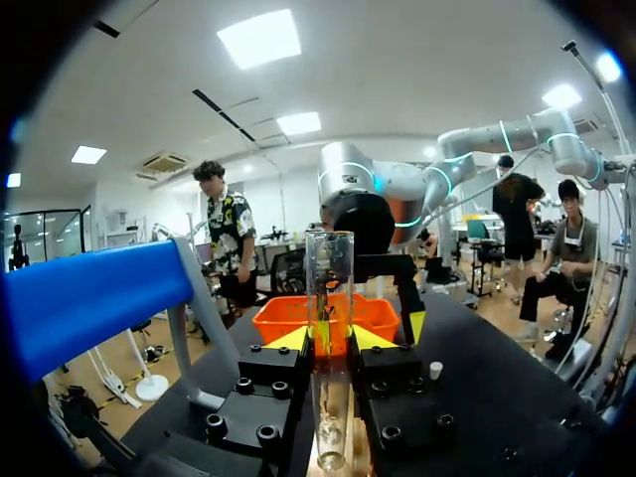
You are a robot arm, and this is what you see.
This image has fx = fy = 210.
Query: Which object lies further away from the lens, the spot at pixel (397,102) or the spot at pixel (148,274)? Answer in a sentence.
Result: I'd go with the spot at pixel (397,102).
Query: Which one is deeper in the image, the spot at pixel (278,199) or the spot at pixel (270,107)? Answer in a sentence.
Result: My answer is the spot at pixel (278,199).
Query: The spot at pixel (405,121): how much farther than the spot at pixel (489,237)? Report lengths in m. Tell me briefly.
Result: 0.73 m.
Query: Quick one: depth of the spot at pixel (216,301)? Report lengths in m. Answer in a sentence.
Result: I'd say 2.21 m.
